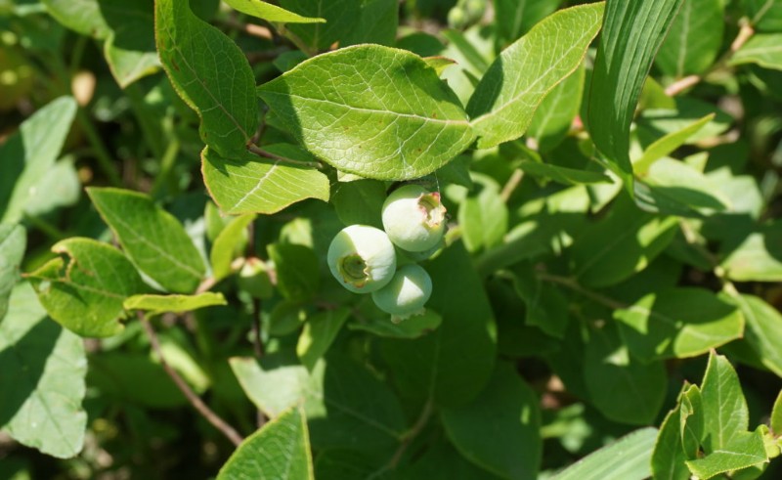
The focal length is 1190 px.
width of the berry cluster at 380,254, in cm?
2.0 centimeters
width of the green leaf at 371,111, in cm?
2.2 centimeters
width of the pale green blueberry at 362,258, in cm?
1.2 centimeters
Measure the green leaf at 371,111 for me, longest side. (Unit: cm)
3.7 centimeters
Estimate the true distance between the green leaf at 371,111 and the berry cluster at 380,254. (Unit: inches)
1.0 inches
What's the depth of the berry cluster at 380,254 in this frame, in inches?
7.9 inches
